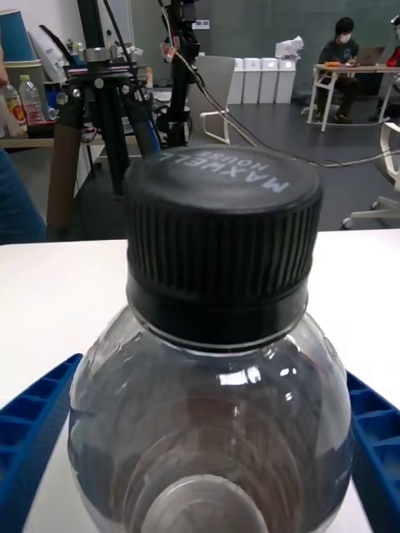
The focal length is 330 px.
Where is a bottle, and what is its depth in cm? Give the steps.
Location: (31, 101)
Edge pixels: (22, 101), (39, 97)
Apparent size = sqrt((39 - 22)^2 + (101 - 97)^2) = 17 px
Physical size ≈ 7.0 cm
Depth = focal length * physical size / apparent size = 330 * 7.0 / 17 = 135.9 cm
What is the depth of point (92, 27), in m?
0.527
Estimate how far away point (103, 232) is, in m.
2.199
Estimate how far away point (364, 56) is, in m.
4.145
